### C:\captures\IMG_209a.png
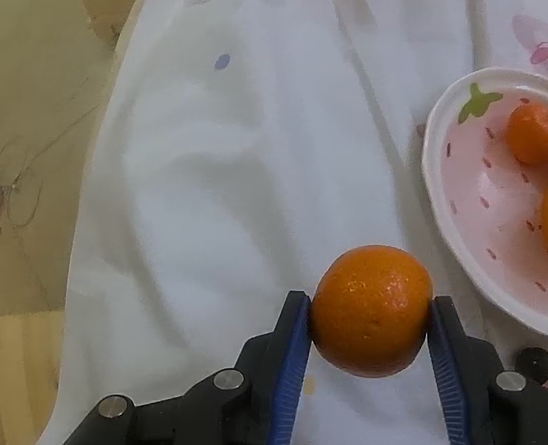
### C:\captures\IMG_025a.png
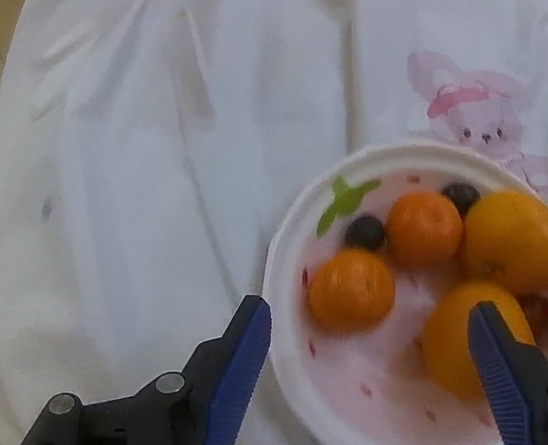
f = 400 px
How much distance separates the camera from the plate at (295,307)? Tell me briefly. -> The camera depth at the plate at (295,307) is 0.197 m.
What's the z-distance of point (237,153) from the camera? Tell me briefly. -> From the lens, point (237,153) is about 0.228 m away.
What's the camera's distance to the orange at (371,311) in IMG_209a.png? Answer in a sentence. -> The camera is separated from the orange at (371,311) in IMG_209a.png by 0.103 m.
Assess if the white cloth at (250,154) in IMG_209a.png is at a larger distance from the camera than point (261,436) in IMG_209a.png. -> Yes
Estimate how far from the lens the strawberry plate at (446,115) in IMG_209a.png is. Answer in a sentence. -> The photo places the strawberry plate at (446,115) in IMG_209a.png at a depth of 0.223 m.
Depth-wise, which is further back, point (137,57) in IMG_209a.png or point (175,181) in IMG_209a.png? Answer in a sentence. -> As for point (137,57) in IMG_209a.png and point (175,181) in IMG_209a.png, the farther away is point (137,57) in IMG_209a.png.
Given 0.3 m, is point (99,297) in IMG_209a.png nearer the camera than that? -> Yes
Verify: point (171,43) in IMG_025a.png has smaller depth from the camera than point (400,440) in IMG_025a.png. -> No
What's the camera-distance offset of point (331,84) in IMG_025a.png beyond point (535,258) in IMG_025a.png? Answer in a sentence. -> Seen from the camera, point (331,84) in IMG_025a.png lies further off than point (535,258) in IMG_025a.png by about 0.077 m.
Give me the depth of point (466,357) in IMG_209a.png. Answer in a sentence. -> Relative to the camera, point (466,357) in IMG_209a.png sits at a depth of 0.080 m.
